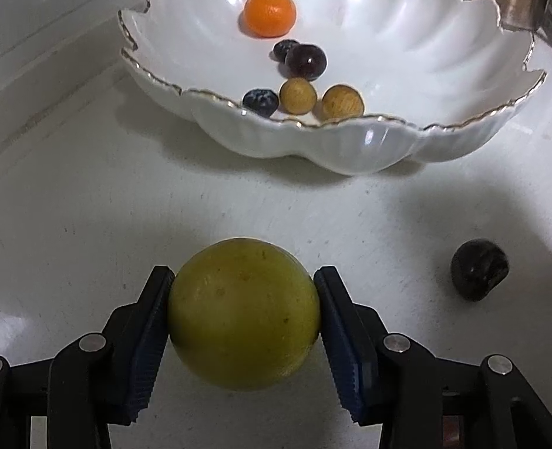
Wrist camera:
Question: Which is the far one, pixel (500,290) or the green fruit at pixel (243,314)?
Answer: Pixel (500,290).

Question: Which lies at the greater depth: pixel (261,434) or pixel (420,321)?
Answer: Pixel (420,321).

Question: Camera distance of pixel (360,0)?
Answer: 28.8 centimeters.

Question: Tell me the distance between the camera and pixel (350,38).
Answer: 28.1 centimeters.

Question: How far apart are the green fruit at pixel (243,314) and pixel (261,434) in real space, point to point?
Answer: 6.9 centimeters.

Question: How far would I have to move to get from pixel (350,38) to pixel (420,321) in a straight line?
Answer: 24.3 centimeters.

